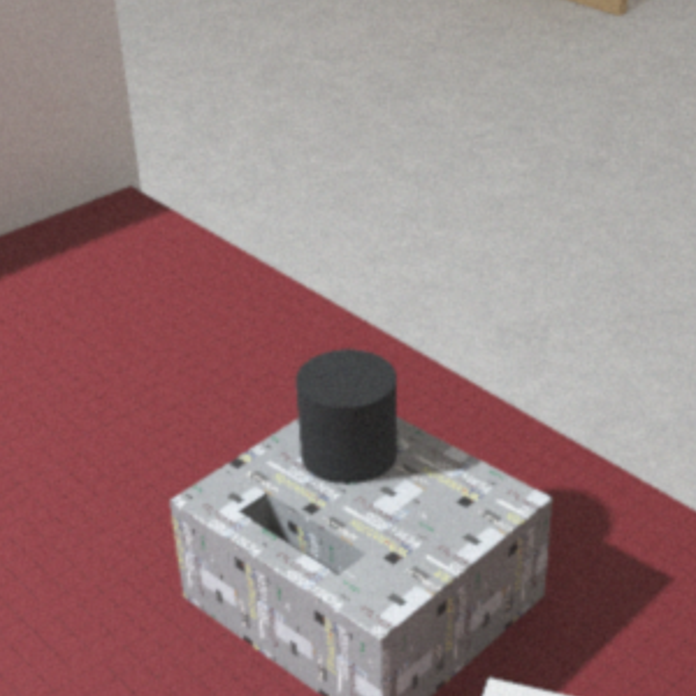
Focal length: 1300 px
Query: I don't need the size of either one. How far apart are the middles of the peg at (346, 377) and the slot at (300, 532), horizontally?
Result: around 2.6 inches
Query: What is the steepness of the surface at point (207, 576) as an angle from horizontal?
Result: around 90 degrees
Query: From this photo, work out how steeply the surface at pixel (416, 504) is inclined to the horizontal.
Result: around 0 degrees
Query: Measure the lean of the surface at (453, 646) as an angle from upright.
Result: around 0 degrees
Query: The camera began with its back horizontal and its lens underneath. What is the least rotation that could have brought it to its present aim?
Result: around 56 degrees
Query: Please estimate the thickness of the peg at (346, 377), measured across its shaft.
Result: around 2.1 inches
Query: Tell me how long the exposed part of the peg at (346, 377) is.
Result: around 2.0 inches
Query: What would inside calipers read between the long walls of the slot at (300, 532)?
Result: around 0.8 inches
